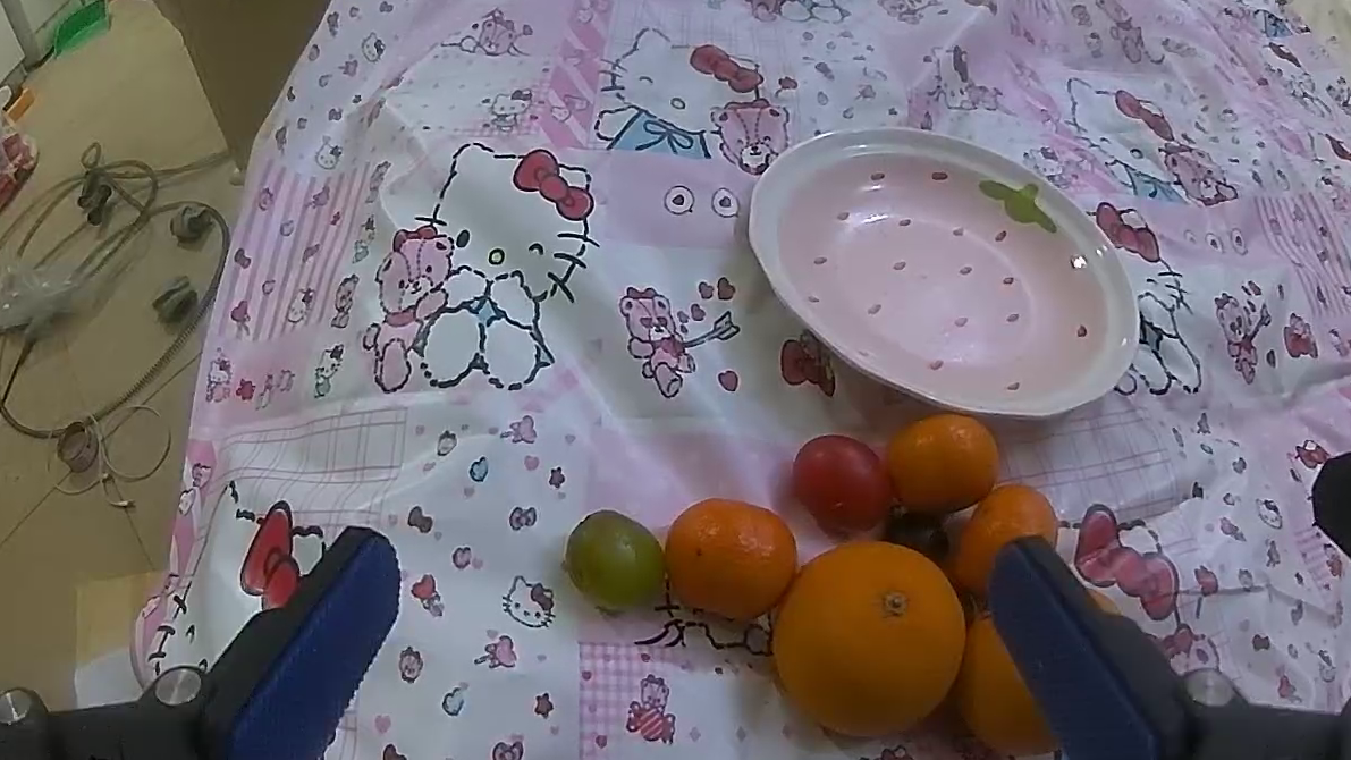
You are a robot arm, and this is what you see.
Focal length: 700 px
Operator: Were the green tomato at (615, 554) swapped with the red tomato at (842, 482), would the green tomato at (615, 554) move toward the left side of the frame?
Robot: no
Operator: To push the red tomato at (842, 482) toward the green tomato at (615, 554), should I put my hand on the left or right side of the red tomato at (842, 482), as seen from the camera?
Robot: right
Operator: A hand reaching in from which edge of the photo is more likely to knock the pink strawberry-patterned plate at (943, 268), right or left?
Robot: right
